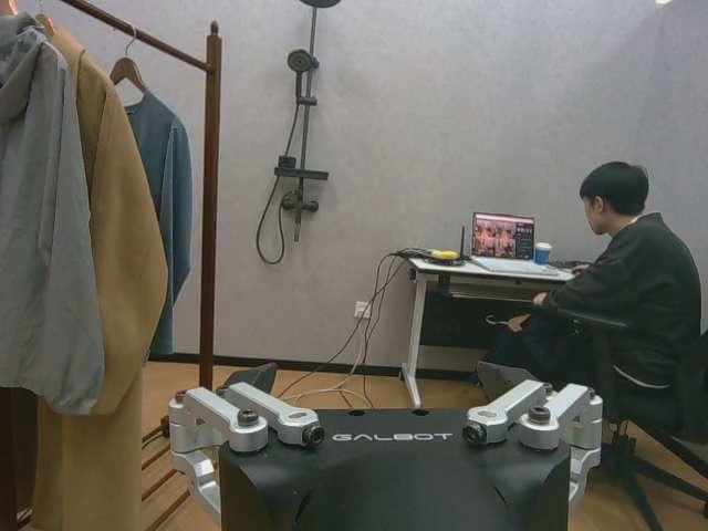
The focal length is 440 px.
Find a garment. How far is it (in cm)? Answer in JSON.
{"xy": [50, 320], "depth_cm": 74.3}
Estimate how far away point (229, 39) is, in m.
2.15
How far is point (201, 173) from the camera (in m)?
2.26
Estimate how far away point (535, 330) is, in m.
1.65
